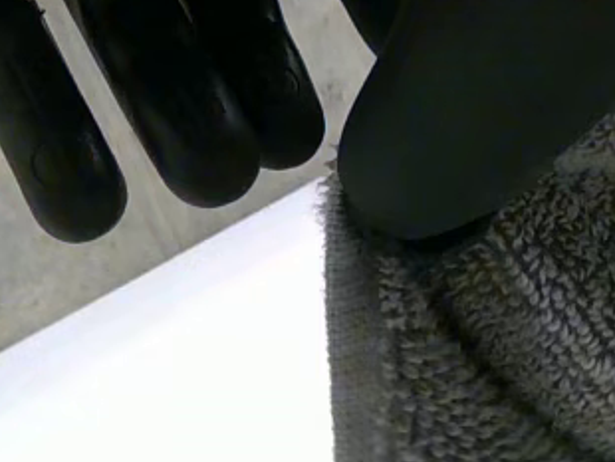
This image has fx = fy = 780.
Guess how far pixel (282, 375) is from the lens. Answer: About 16.9 inches
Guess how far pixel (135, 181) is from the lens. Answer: About 27.6 inches
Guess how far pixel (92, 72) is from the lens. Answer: About 26.6 inches
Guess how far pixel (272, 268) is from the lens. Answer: About 23.2 inches
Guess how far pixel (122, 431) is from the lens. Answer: About 17.5 inches
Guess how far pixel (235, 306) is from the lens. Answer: About 21.6 inches
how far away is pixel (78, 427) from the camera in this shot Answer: About 18.4 inches
